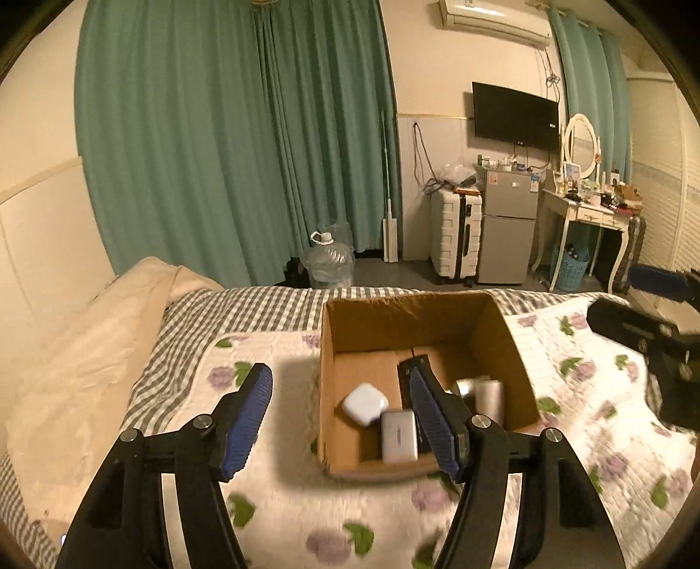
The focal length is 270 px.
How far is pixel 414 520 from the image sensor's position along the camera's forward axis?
0.681 feet

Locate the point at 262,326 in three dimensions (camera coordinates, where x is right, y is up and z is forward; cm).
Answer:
(-13.2, -4.7, 45.3)

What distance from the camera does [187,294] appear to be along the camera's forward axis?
58.8 cm

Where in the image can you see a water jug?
(328, 262)

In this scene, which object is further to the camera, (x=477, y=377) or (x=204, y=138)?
(x=204, y=138)

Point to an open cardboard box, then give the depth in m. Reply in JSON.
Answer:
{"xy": [489, 332], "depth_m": 0.310}

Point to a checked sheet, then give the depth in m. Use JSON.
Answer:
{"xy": [262, 306], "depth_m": 0.506}

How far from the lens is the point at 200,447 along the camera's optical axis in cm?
6.2

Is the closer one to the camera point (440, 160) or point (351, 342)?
point (351, 342)

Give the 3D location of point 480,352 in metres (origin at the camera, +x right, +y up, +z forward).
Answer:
(0.197, -0.074, 0.334)

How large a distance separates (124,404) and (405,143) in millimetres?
2057

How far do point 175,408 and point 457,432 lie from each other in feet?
1.198

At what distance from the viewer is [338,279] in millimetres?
1611

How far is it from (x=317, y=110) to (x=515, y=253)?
69.81 inches

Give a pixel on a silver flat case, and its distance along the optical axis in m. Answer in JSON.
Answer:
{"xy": [398, 435], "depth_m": 0.260}

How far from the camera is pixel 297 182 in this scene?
200.5 centimetres

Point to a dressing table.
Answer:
(586, 215)

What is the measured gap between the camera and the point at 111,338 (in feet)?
1.310

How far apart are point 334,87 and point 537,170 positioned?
5.447 ft

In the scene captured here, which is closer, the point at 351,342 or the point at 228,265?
the point at 351,342

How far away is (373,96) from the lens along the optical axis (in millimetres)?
1564

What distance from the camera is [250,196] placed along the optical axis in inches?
60.58

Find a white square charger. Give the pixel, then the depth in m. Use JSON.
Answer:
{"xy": [364, 403], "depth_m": 0.305}
